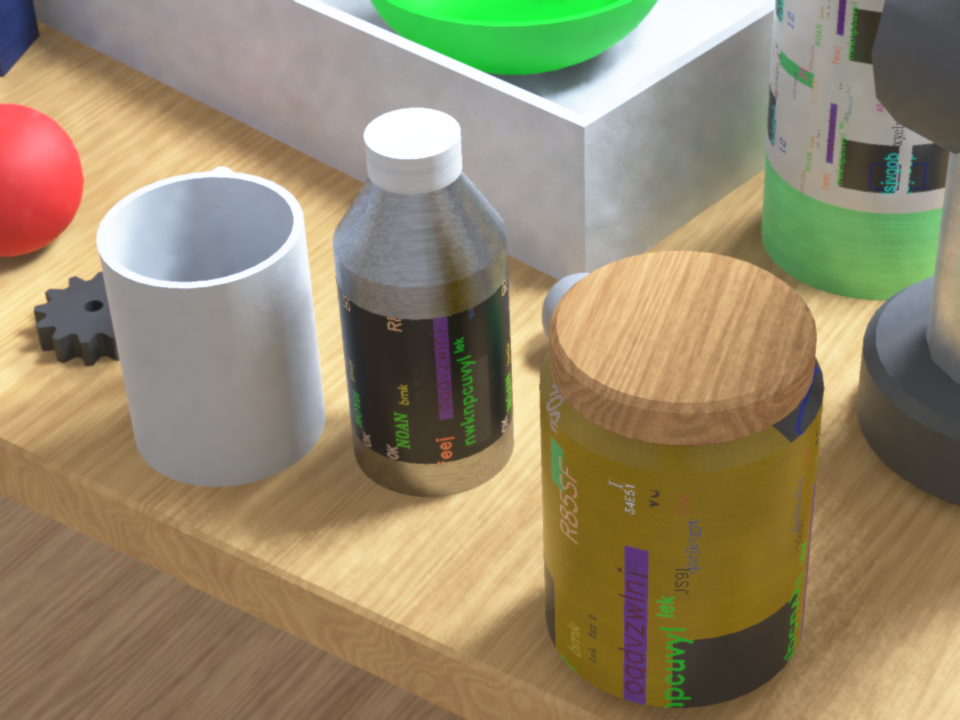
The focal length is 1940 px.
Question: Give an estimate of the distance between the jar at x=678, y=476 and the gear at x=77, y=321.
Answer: 29.8 cm

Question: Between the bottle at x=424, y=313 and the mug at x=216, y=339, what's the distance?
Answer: 7.1 cm

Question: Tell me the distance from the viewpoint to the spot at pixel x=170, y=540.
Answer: 66.6 cm

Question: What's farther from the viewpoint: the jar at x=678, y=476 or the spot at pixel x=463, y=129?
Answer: The spot at pixel x=463, y=129

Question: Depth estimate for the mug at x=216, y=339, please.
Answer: 63.4 cm

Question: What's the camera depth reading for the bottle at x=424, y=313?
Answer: 61.6 cm

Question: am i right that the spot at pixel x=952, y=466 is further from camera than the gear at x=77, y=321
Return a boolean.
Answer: False

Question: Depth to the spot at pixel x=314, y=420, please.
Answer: 68.3 cm

